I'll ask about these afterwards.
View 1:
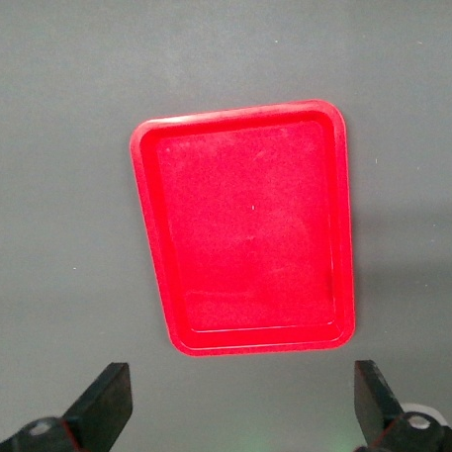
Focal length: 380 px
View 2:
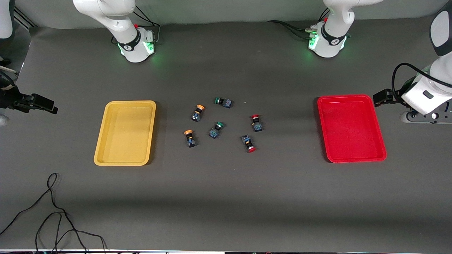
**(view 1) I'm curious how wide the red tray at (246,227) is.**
About 10.5 inches

